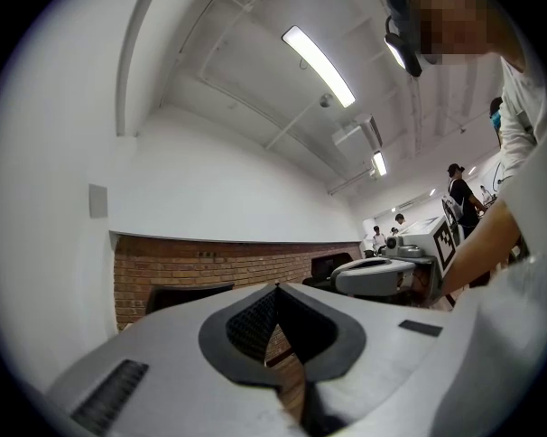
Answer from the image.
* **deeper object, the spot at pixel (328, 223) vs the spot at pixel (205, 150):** the spot at pixel (328, 223)
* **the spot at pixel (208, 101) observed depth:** 1.4 m
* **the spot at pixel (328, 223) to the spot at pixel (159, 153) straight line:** 3.2 m
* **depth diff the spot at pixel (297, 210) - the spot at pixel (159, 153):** 1.2 m
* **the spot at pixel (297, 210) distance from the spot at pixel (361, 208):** 3.3 m
